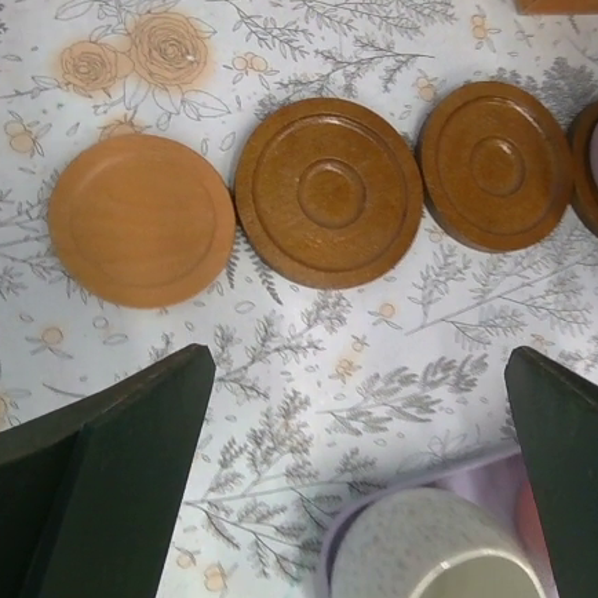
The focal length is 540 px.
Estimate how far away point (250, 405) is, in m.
0.290
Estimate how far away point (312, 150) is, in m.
0.301
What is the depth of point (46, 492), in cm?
7.4
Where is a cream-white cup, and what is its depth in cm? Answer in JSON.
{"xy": [425, 551], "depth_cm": 23.4}
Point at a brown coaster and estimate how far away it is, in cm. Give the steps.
Position in the image: (142, 221)
Edge pixels: (48, 221), (234, 221)
Size in the image = 234 - 48 = 186 px
Actual size ≈ 8.9 cm
Depth = focal length * actual size / size in the image = 540 * 8.9 / 186 = 25.8 cm
